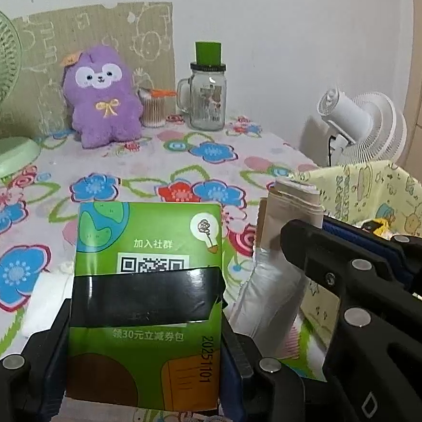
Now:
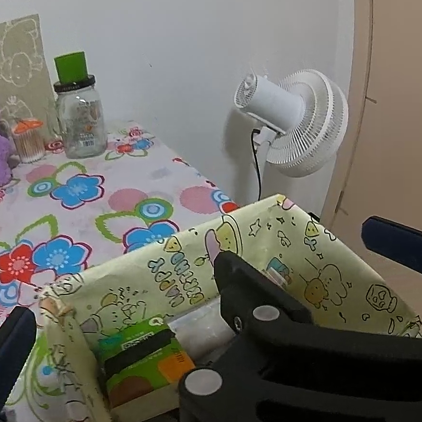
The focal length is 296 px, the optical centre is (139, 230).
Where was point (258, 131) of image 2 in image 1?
[334, 138]
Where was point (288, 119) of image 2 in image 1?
[359, 131]
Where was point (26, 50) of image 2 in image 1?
[158, 30]
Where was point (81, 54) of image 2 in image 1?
[218, 45]
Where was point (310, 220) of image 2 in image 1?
[409, 175]
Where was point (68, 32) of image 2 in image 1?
[195, 25]
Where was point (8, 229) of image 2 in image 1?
[157, 170]
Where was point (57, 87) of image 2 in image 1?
[194, 66]
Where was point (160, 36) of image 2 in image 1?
[264, 44]
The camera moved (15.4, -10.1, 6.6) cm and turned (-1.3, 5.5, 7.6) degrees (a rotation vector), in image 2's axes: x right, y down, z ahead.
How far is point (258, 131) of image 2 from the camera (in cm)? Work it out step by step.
Match in image 1: (334, 138)
Lens distortion: too large to triangulate
Estimated depth ≈ 64.3 cm
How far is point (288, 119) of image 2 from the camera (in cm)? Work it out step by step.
Match in image 1: (359, 131)
Lens distortion: too large to triangulate
Estimated depth ≈ 59.5 cm
